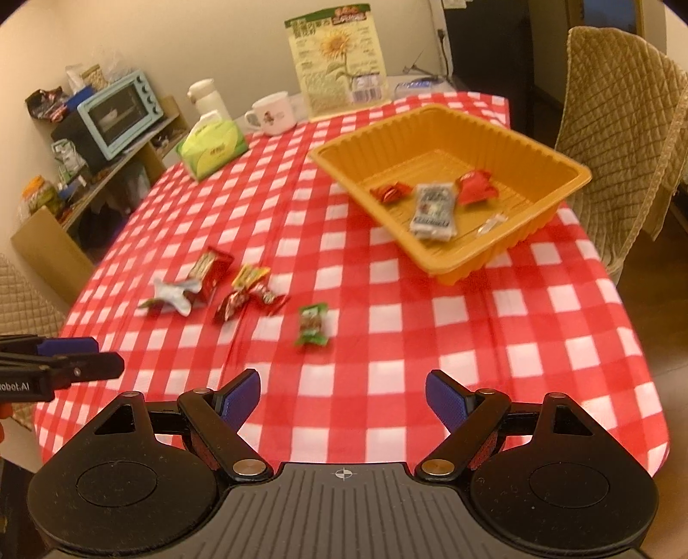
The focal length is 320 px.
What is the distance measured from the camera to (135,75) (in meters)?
0.970

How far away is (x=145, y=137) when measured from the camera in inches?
42.17

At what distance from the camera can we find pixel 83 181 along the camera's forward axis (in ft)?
2.757

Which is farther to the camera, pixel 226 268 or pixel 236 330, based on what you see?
pixel 226 268

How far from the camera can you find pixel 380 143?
1.327 ft

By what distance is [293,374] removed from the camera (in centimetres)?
26.3

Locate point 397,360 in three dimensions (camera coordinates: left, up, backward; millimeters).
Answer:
(-43, -50, -250)

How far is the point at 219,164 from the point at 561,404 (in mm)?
687

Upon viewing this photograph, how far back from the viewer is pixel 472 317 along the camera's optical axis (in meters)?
0.253

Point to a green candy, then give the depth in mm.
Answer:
(313, 324), 277 mm

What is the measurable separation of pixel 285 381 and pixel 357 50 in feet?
2.194

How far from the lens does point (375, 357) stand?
0.841 feet

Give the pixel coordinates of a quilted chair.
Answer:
[623, 128]

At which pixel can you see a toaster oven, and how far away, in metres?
(120,112), 0.984 metres

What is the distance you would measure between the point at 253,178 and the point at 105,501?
559 mm

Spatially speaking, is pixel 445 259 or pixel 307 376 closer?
pixel 445 259

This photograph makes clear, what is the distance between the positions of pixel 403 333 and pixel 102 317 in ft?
1.487

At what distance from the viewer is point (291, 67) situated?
1101 mm

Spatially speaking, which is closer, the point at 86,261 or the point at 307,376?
the point at 307,376

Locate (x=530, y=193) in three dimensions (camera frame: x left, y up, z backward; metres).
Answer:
(-0.214, 0.119, -0.309)

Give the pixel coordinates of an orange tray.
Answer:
(344,171)
